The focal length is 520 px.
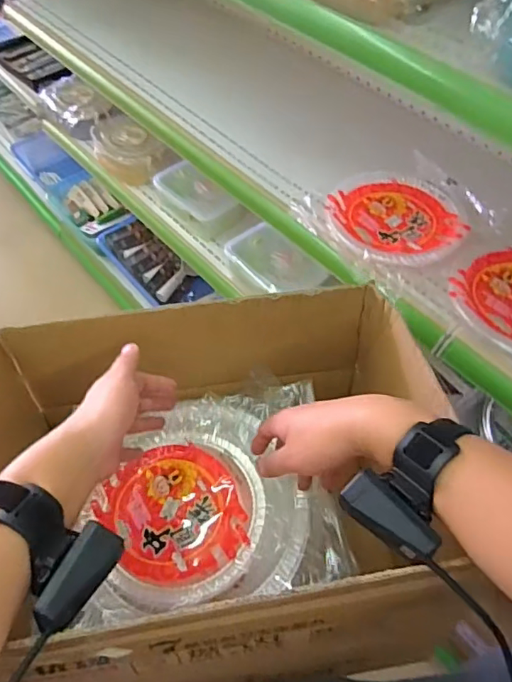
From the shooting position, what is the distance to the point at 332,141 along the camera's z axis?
840 mm

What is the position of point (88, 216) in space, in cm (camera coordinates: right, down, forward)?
(-56.8, -42.3, 172.8)

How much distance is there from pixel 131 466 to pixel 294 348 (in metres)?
0.240

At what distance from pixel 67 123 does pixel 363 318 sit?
1088 millimetres

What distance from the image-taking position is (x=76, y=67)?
3.528ft

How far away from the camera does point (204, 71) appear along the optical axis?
1.023 meters

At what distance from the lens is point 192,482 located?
604mm

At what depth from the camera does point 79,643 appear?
14.22 inches

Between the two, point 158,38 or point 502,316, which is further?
point 158,38

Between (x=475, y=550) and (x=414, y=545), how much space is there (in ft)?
0.133

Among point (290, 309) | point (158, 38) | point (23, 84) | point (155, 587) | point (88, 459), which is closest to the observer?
point (88, 459)

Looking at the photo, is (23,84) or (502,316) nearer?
(502,316)

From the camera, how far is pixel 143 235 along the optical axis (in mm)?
1602

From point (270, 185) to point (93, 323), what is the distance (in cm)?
39.0

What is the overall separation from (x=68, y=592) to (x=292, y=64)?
104.0 cm

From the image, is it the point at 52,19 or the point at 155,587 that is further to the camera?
the point at 52,19

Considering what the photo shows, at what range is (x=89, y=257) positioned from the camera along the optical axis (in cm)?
168.0

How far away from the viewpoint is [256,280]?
100.8cm

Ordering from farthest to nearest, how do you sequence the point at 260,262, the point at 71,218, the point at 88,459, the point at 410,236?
the point at 71,218, the point at 260,262, the point at 410,236, the point at 88,459

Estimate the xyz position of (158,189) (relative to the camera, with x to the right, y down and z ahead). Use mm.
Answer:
(-227, -353, 1185)

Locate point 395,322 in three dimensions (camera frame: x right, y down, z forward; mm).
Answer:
(146, -21, 553)

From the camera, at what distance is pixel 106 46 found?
3.571ft

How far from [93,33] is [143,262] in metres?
0.600
